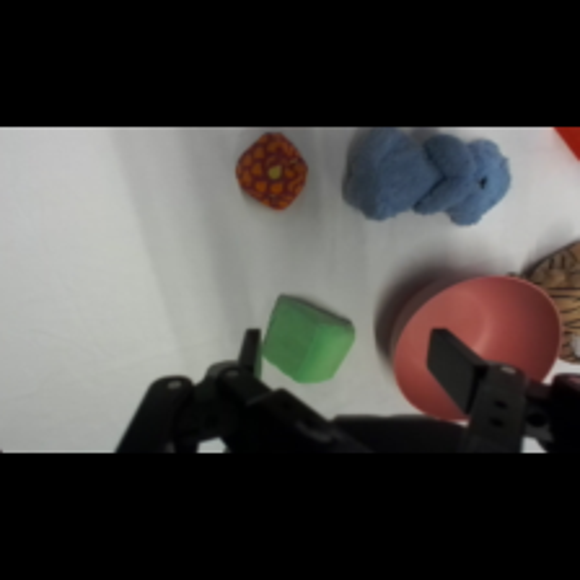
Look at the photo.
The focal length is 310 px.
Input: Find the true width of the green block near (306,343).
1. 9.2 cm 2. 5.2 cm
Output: 1
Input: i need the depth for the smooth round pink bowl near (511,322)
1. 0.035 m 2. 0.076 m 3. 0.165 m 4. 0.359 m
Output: 4
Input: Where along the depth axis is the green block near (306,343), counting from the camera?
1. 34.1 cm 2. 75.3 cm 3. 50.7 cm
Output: 1
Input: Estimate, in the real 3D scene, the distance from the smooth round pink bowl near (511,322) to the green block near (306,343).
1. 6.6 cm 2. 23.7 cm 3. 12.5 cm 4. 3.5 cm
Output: 2
